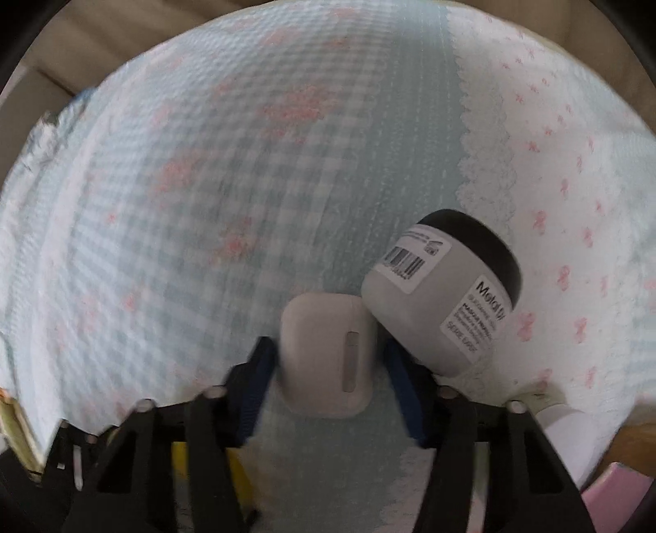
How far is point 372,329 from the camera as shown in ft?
0.329

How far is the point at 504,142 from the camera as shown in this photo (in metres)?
0.113

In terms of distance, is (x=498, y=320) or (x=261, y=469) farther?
(x=261, y=469)

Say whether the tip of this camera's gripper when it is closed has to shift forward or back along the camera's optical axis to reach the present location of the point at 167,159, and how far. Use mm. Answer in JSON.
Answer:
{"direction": "forward", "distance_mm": 27}

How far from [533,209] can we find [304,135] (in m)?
0.144

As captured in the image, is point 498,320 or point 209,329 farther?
point 209,329

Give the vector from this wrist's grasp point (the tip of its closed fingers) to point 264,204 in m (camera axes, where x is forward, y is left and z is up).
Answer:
(0.001, 0.036, 0.078)

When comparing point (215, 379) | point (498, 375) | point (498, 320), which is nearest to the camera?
point (498, 320)

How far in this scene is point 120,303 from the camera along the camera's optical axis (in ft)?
0.455

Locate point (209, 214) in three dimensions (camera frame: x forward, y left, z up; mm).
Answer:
(136, 72, 40)

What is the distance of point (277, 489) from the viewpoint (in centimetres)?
10.1

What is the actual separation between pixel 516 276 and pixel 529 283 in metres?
0.045

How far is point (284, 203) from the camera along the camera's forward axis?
0.422 ft

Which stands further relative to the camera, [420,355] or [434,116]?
[434,116]

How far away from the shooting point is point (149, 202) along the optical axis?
15.0 cm

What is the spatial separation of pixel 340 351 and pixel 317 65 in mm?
212

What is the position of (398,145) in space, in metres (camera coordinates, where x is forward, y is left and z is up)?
(0.124, -0.040, 0.077)

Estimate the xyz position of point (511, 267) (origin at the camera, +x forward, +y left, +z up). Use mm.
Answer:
(71, -64, 4)

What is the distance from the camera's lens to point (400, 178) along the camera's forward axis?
0.120 meters

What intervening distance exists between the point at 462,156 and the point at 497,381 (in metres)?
0.121

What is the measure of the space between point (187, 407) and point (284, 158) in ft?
0.442

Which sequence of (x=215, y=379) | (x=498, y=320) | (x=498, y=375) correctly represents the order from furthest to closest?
(x=215, y=379) → (x=498, y=375) → (x=498, y=320)

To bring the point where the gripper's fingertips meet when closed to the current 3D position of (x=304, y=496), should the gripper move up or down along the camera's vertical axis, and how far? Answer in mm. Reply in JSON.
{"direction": "down", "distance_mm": 80}

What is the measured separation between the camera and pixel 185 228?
138 millimetres

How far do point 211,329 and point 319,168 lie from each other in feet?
0.346

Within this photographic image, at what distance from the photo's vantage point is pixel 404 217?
116 mm

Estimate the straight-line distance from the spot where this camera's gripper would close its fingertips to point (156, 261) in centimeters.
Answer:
12.5
